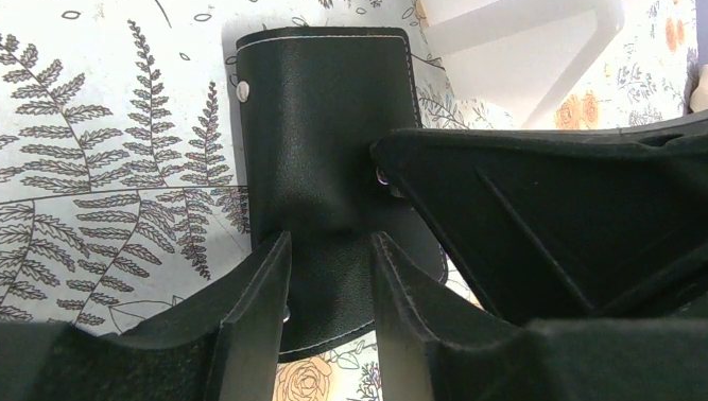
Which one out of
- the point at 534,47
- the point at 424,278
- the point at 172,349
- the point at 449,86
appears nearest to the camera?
the point at 172,349

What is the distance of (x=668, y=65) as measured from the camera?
0.472m

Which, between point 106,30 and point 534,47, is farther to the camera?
point 534,47

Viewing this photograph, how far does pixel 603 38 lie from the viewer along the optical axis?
158 millimetres

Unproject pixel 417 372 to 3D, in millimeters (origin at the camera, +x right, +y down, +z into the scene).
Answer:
(10, 27, 73)

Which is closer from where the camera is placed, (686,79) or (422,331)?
(422,331)

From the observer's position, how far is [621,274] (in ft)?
0.377

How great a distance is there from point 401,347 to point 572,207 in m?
0.064

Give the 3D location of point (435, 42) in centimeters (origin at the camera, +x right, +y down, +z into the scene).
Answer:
(3.7, -7.2, 20.7)

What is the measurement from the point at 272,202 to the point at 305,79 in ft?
0.133

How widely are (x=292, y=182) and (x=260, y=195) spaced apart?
11 mm

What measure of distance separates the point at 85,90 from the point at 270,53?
0.173ft

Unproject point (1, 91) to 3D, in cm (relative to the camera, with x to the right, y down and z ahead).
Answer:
(-8.5, -2.6, 10.4)

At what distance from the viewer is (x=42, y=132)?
0.110m

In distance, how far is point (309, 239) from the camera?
5.92 inches

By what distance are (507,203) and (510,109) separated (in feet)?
0.284

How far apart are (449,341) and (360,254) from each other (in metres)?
0.096

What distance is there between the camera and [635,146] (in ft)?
0.360

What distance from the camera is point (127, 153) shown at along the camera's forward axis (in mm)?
124

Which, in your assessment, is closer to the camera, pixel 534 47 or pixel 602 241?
pixel 602 241

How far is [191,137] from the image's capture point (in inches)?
5.34

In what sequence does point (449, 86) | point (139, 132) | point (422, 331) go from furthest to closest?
point (449, 86) → point (139, 132) → point (422, 331)

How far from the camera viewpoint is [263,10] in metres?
0.153
